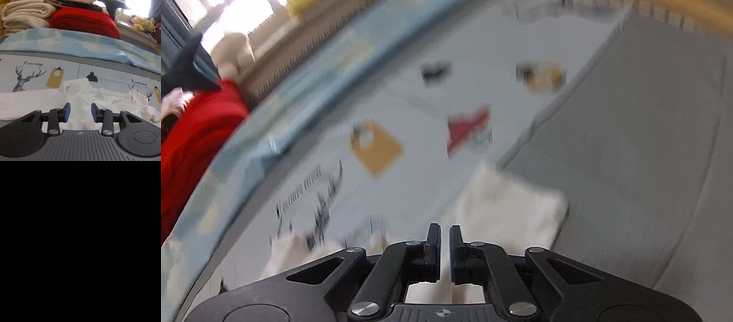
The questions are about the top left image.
The depth of the cream blanket at (25, 16) is 539 millimeters.
The estimated depth of the point at (43, 24) from the camera is 607 millimeters.
Looking through the camera, the small white garment at (84, 98) is about 367 millimeters away.
